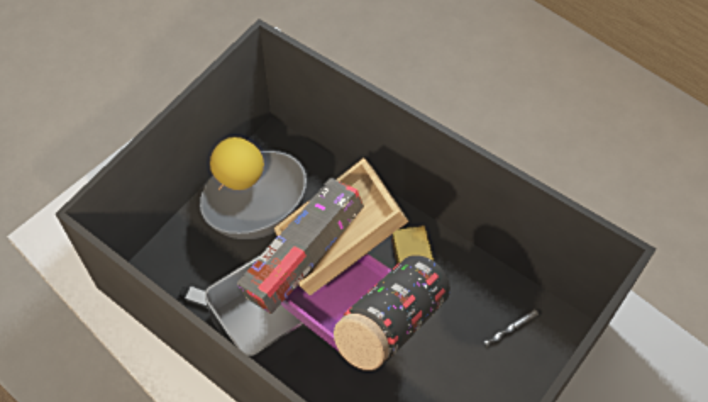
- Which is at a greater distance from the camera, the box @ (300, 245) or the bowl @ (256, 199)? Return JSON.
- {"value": "bowl"}
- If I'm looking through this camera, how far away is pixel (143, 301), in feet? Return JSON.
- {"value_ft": 3.6}
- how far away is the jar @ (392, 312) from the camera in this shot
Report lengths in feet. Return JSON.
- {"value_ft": 3.3}
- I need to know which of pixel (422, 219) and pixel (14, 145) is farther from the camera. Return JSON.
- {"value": "pixel (14, 145)"}
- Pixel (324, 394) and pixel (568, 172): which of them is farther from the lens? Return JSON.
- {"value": "pixel (568, 172)"}
